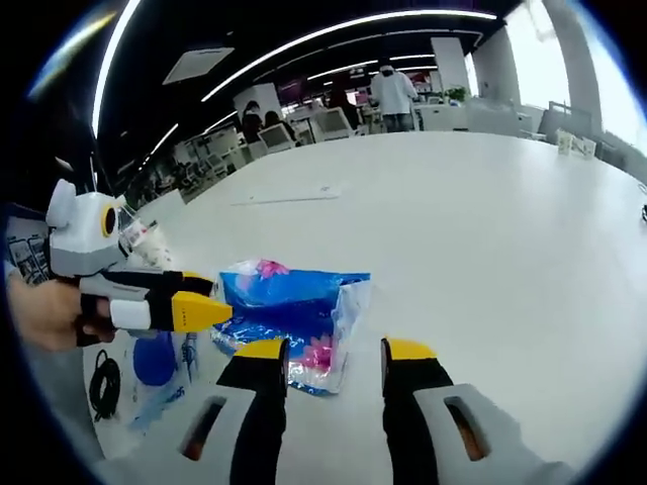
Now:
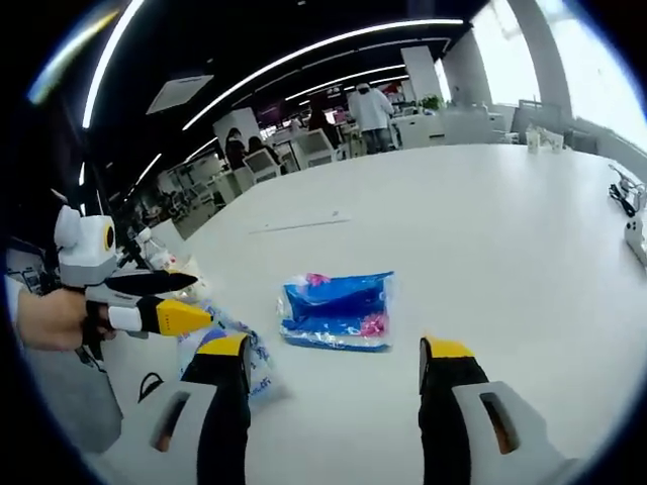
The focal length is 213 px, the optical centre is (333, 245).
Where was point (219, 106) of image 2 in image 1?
[240, 80]
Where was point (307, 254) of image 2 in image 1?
[278, 234]
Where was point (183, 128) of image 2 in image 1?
[202, 100]
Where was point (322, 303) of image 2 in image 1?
[259, 307]
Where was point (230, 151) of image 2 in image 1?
[247, 124]
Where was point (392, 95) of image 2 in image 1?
[419, 84]
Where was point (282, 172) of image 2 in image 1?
[295, 148]
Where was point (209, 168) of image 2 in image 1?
[227, 141]
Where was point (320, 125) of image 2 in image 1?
[340, 104]
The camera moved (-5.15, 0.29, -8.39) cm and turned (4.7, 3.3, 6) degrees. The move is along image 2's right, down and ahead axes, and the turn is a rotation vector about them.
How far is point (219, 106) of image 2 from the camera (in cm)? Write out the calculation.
Match in image 1: (240, 80)
Lens distortion: too large to triangulate
Depth ≈ 441.0 cm
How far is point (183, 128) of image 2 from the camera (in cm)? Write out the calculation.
Match in image 1: (202, 100)
Lens distortion: too large to triangulate
Depth ≈ 397.0 cm
